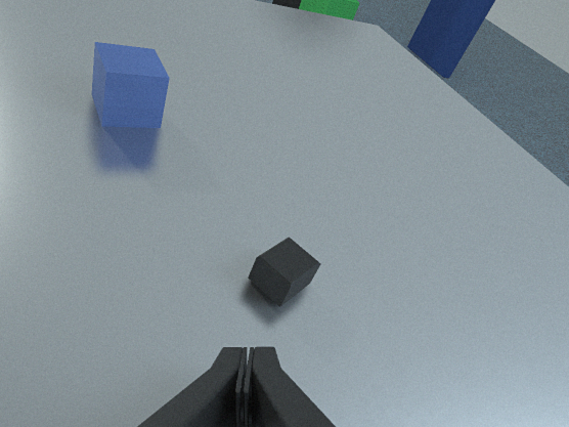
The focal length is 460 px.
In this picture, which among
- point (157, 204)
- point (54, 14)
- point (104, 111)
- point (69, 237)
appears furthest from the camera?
point (54, 14)

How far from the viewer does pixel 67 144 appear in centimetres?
24.6

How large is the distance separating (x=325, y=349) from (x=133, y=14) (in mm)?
336

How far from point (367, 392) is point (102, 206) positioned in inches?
5.87

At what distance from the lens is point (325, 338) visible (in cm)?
20.6

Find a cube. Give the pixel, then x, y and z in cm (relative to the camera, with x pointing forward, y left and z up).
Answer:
(128, 86), at (25.7, 8.7, 7.1)

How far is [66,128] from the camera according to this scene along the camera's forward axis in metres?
0.255

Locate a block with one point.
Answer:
[283, 270]

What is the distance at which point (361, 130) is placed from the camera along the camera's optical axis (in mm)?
376

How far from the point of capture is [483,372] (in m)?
0.221

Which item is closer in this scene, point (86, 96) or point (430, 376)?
point (430, 376)

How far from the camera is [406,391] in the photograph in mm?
198

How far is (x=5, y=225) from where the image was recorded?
0.640ft

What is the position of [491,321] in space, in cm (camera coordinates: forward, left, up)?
(25.2, -11.5, -6.0)

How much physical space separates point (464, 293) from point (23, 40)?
32.5cm

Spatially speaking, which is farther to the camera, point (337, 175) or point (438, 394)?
point (337, 175)

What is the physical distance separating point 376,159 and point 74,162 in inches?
8.26

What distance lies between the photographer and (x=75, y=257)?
0.195 metres

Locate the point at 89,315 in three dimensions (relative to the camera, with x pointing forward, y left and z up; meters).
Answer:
(0.177, 0.075, -0.040)
